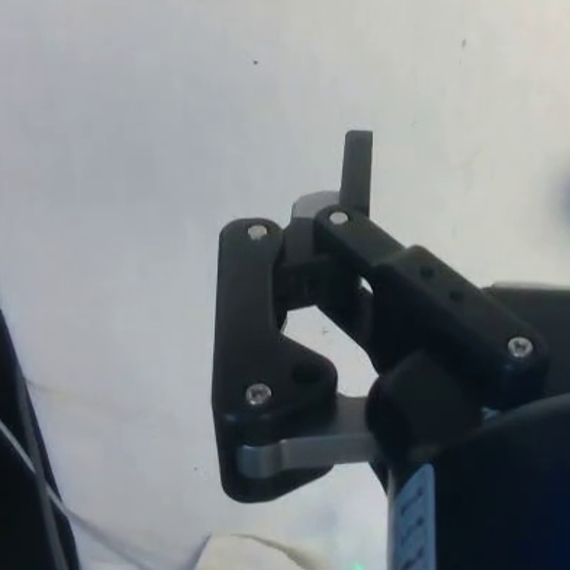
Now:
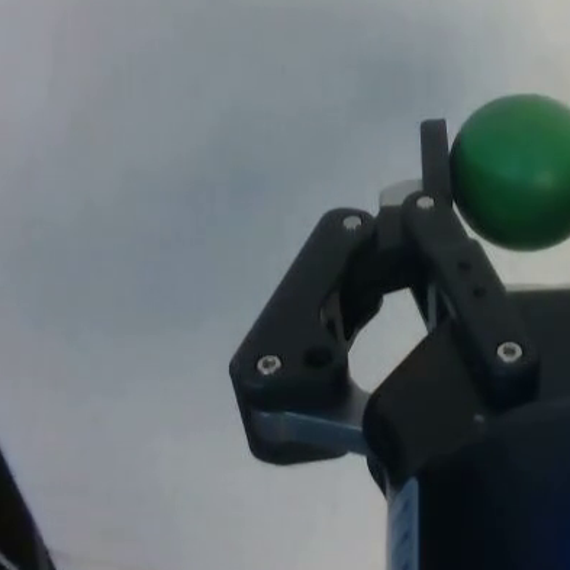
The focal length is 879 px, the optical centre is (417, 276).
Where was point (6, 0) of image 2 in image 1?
out of view
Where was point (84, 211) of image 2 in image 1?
[67, 16]
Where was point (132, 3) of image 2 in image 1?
out of view
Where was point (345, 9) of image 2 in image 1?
out of view
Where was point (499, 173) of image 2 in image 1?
out of view
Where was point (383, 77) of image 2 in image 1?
out of view
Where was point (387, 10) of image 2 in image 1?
out of view
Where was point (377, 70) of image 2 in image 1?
out of view
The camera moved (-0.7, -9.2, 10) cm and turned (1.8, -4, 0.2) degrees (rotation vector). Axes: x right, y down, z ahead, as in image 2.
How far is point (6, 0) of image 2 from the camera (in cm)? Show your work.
In image 1: out of view, so can't triangulate
Depth ≈ 31.3 cm
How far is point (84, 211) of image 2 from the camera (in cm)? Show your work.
In image 1: (67, 16)
Lens distortion: small
Without the rotation = (67, 16) rotated by (-1.8, 4, -0.2) degrees = (138, 53)
Parallax in y = 53 - 211 = -158 px
Pixels from centre = 53 - 276 = -223 px
Depth = (focal length · move down - pixels from centre · move ahead) / parallax = (879 · (-9.2) - (-223) · 10) / (-158) = (-8086.8 - (-2230)) / (-158) = -5856.8 / (-158) = 37.1 cm
